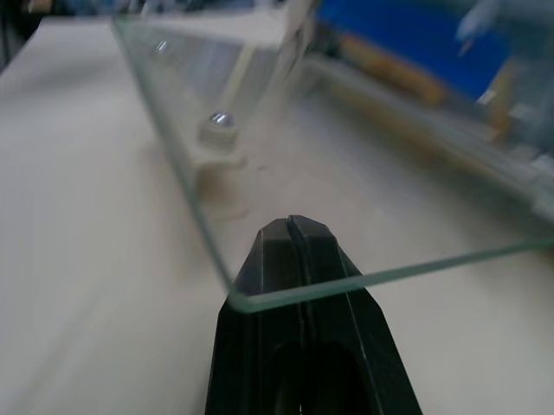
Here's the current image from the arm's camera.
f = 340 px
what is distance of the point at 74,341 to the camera Approximately 13.2 cm.
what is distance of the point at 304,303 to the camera Approximately 6.3 cm.
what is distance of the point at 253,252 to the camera Approximately 7.3 cm.
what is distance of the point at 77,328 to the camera Approximately 13.7 cm.
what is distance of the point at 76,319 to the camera Approximately 14.0 cm.
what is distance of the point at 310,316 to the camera Approximately 6.1 cm.
